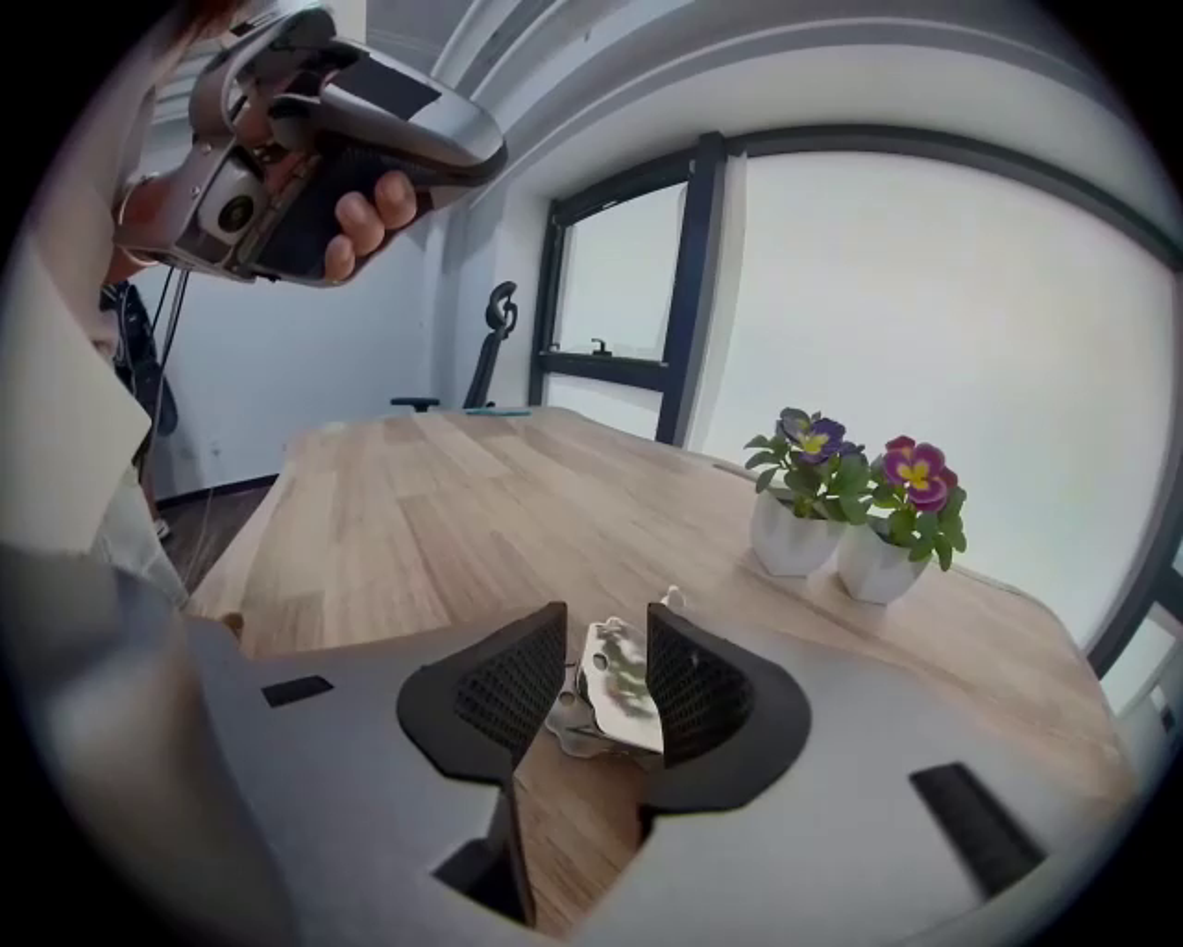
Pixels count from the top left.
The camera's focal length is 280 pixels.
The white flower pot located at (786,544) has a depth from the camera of 21.7 cm.
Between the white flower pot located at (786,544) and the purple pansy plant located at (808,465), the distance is 8.1 cm.
